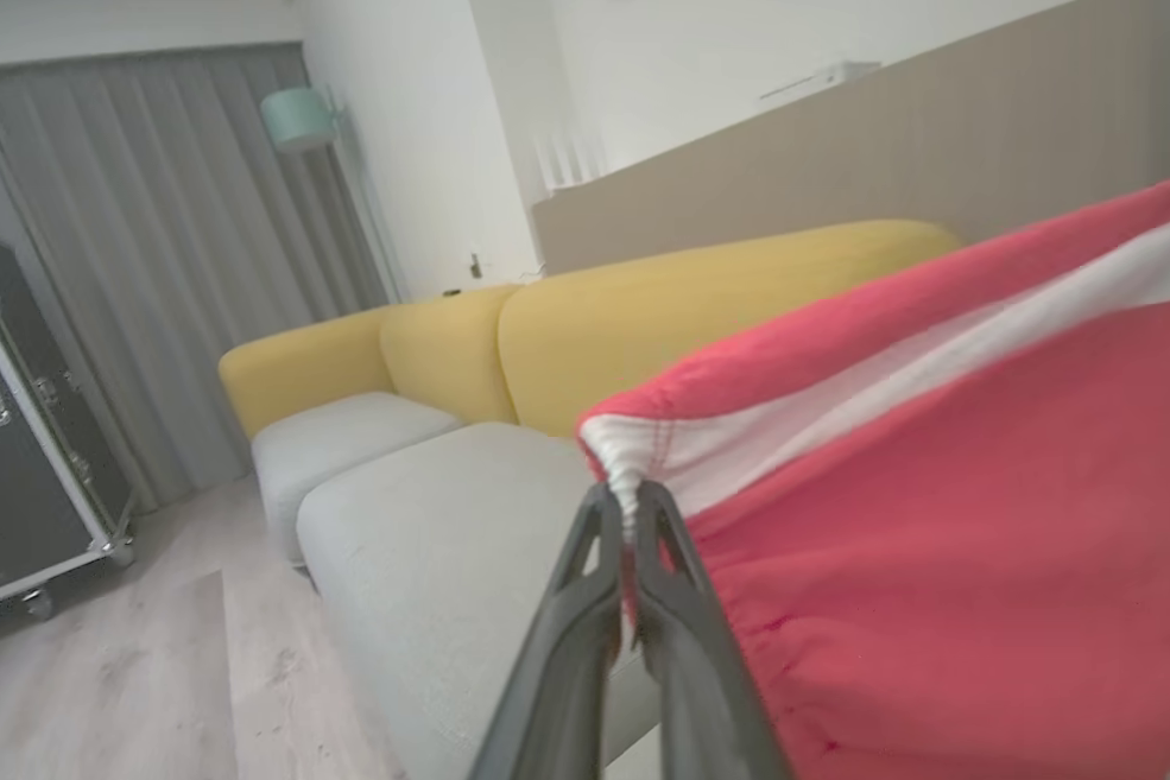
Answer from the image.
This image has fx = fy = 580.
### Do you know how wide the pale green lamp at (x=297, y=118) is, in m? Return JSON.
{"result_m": 0.31}

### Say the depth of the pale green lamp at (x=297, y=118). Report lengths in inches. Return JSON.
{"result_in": 99}

